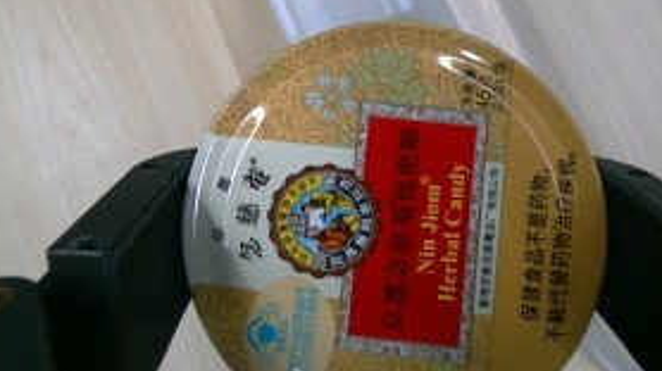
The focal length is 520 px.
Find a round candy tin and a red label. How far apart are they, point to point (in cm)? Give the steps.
Round candy tin: at (394, 243), depth ≈ 8.0 cm
Red label: at (408, 303), depth ≈ 8.0 cm
Gap in the image plane ≈ 0.9 cm
Depth gap = 8.0 - 8.0 = 0.0 cm
Distance = sqrt(gap in the image plane^2 + depth gap^2) = sqrt(0.9^2 + 0.0^2) = 0.9 cm
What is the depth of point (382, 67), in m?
0.081
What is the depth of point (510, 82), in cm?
8.0
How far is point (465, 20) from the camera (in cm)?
25.1
